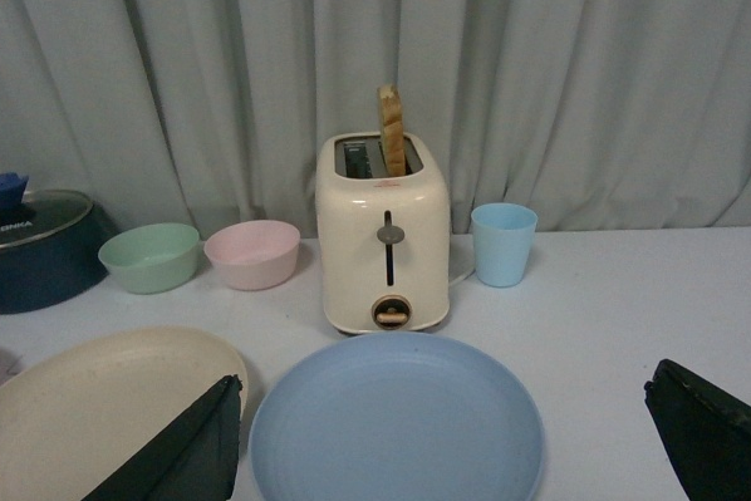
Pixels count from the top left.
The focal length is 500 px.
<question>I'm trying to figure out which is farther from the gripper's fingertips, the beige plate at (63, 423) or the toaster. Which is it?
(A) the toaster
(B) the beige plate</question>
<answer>B</answer>
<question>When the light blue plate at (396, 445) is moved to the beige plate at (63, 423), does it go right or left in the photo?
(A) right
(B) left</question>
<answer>B</answer>
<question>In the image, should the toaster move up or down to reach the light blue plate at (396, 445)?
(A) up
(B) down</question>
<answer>B</answer>
